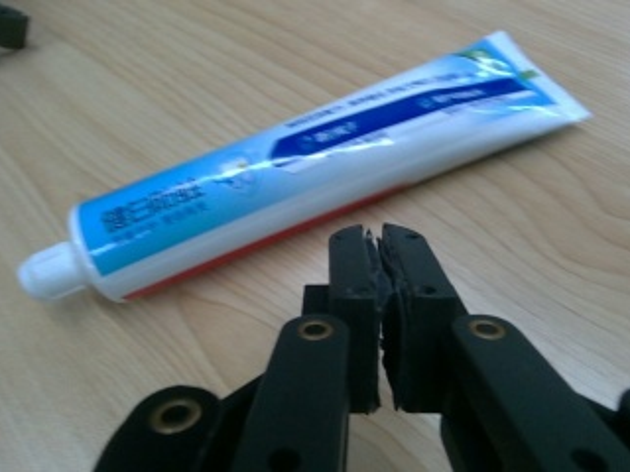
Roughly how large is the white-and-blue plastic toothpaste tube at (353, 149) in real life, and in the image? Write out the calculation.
Physical size ≈ 21.6 cm
Endpoints: (20, 282), (543, 74)
Size in the image = sqrt((543 - 20)^2 + (282 - 74)^2) = 563 px
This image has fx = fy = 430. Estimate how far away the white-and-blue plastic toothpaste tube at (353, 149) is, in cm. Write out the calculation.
Distance = focal length * physical size / size in the image = 430 * 21.6 / 563 = 16.5 cm
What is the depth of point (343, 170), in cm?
14.8
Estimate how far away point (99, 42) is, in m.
0.246
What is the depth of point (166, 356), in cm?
15.0
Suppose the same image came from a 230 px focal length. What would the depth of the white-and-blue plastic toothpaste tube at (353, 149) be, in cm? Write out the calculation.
Distance = focal length * physical size / size in the image = 230 * 21.6 / 563 = 8.8 cm
